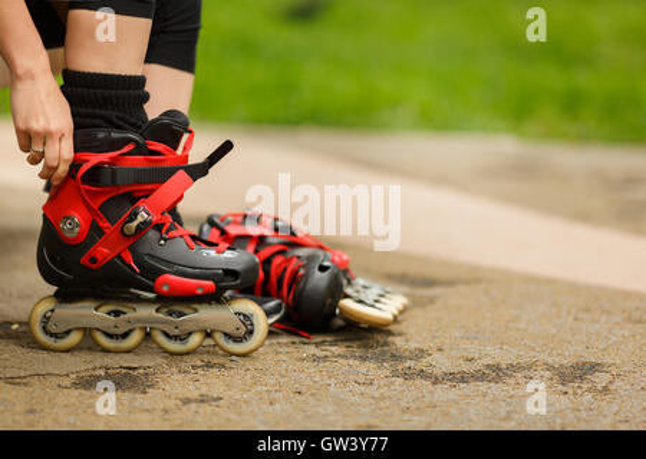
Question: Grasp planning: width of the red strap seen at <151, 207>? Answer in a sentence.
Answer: I'd say 0.04 m.

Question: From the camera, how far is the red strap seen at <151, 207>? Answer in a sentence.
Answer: I'd estimate 1.80 m.

